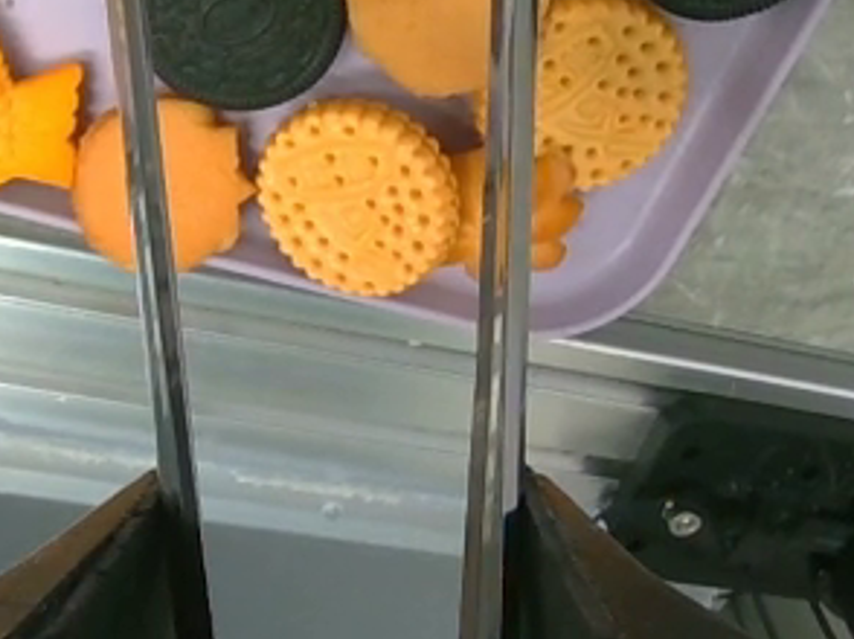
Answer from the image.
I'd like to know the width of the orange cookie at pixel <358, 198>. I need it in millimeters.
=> 47
